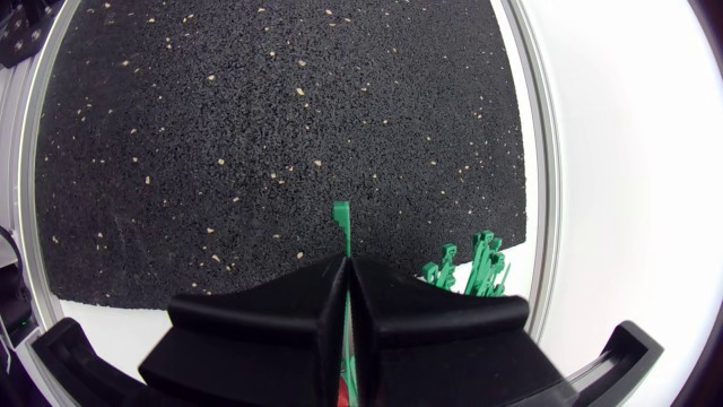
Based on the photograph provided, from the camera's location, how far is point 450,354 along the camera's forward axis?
0.033m

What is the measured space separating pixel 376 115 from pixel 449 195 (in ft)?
0.362

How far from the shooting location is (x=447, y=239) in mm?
251

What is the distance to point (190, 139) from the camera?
6.16 inches

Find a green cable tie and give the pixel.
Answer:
[342, 222]

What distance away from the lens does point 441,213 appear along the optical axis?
0.810 ft

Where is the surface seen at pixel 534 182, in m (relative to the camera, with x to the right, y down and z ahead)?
(0.317, -0.014, 0.361)

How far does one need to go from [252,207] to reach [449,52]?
0.271 meters

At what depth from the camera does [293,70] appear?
187 millimetres

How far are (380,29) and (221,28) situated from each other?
15.0 centimetres

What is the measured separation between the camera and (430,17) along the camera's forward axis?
25.0 cm

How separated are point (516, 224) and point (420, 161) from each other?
20.0cm

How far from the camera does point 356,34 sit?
0.687 feet

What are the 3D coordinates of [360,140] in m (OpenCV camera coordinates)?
(0.008, -0.041, 0.211)

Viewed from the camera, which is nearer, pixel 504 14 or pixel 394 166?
pixel 394 166

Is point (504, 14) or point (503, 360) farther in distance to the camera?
point (504, 14)

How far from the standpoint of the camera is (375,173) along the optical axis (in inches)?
8.51

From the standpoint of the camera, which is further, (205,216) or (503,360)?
(205,216)
